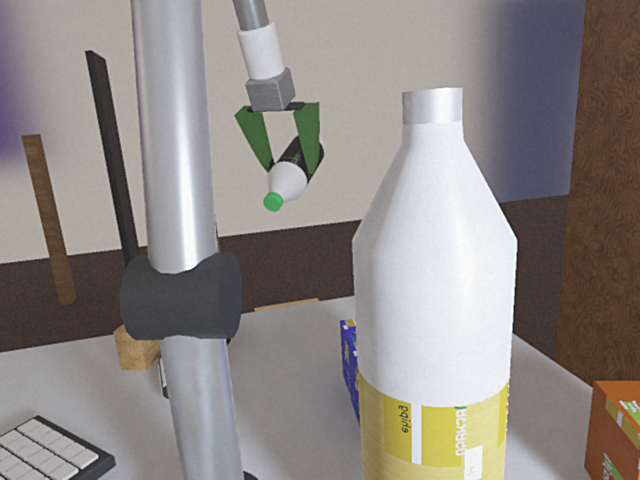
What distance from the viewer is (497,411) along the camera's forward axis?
0.811 feet

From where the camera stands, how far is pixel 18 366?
61.5 centimetres

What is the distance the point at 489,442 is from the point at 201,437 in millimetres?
176

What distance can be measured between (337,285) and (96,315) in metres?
1.61

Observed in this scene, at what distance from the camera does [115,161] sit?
93.45 inches

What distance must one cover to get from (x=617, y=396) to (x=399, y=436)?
205mm

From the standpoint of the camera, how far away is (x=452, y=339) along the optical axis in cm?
22.4

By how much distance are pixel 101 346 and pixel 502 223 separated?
60.8 centimetres

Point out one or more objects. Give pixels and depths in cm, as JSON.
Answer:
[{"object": "block", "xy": [135, 351], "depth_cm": 57.8}]

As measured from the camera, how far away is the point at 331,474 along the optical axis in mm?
399

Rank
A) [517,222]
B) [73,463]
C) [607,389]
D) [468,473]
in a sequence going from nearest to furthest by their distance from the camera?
[468,473] → [607,389] → [73,463] → [517,222]

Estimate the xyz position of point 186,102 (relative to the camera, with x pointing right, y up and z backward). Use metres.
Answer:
(-0.078, 0.080, -0.267)

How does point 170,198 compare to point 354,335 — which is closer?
point 170,198

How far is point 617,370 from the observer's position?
2.595 feet

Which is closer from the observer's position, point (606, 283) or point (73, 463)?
point (73, 463)

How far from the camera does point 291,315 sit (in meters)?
0.72

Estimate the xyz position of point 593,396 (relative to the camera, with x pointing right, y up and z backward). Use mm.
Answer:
(219, -125, -367)

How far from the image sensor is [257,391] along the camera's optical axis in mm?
525
